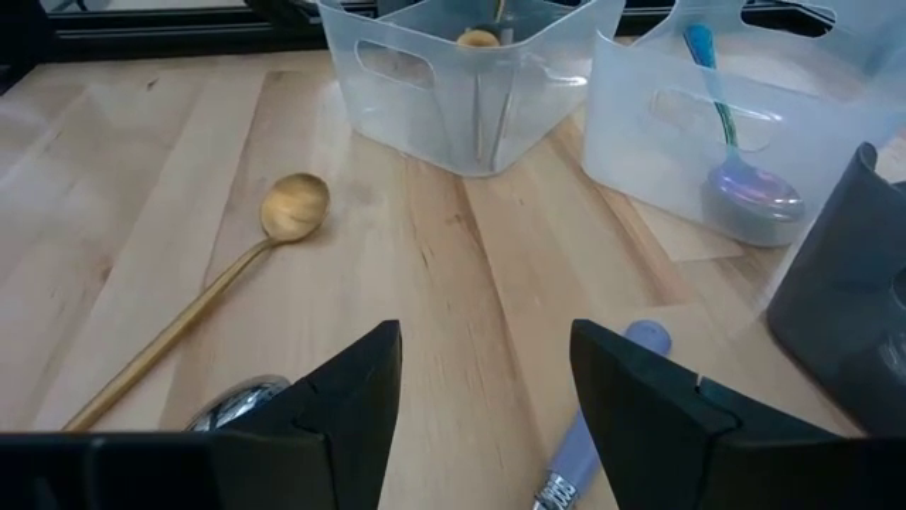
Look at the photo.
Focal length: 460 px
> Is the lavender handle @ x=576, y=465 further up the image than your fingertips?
No.
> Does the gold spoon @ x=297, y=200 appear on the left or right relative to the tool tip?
For the gold spoon @ x=297, y=200, it's left.
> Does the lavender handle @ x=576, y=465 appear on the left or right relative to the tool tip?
For the lavender handle @ x=576, y=465, it's right.
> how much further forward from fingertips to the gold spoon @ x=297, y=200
Around 13.4 cm to go.
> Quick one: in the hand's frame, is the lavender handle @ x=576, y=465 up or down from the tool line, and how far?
It's 6.3 cm down.
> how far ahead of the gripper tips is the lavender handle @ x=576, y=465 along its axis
Something like 2.3 cm.
